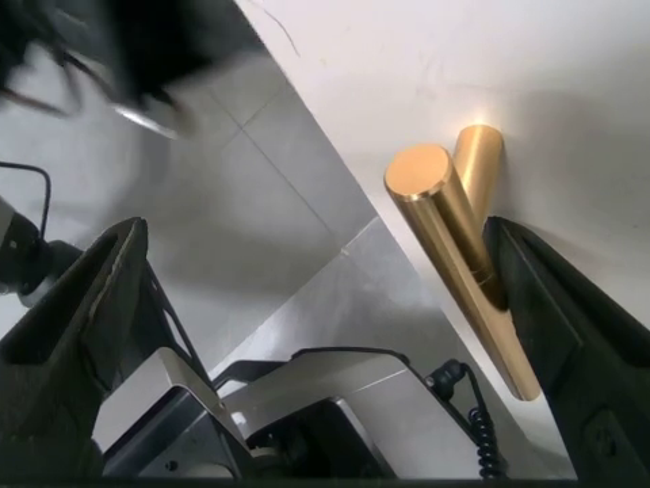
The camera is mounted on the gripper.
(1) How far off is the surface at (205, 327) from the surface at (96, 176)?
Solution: About 420 mm.
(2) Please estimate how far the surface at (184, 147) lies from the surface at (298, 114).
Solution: 189 mm
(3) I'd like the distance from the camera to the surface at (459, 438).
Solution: Roughly 485 mm from the viewpoint.
